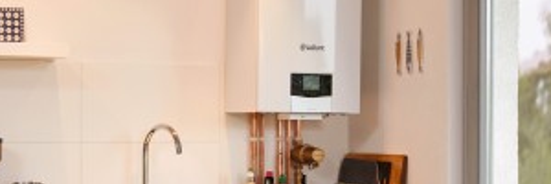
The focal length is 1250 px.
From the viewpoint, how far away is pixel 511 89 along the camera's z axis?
13.3ft

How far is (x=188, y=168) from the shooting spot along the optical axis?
14.9ft

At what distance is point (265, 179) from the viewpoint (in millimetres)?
4534

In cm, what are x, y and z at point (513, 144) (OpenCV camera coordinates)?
(75, 16, 405)

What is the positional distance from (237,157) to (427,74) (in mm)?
779

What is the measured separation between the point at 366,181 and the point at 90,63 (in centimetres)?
107

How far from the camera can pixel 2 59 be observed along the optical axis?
4220 mm

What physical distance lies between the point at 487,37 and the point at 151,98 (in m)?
1.19

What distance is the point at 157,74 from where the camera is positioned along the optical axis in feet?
14.7

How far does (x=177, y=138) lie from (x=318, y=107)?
51 centimetres

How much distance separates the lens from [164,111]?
449 cm

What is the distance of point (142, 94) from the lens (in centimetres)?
446

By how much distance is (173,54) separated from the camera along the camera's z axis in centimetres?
451

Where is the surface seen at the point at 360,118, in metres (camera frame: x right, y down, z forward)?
(0.32, 0.10, 4.71)

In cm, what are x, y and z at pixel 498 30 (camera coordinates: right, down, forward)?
(72, -20, 412)

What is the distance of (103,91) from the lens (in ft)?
14.4

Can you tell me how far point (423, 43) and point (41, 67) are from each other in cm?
131

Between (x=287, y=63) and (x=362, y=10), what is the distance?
0.49 meters
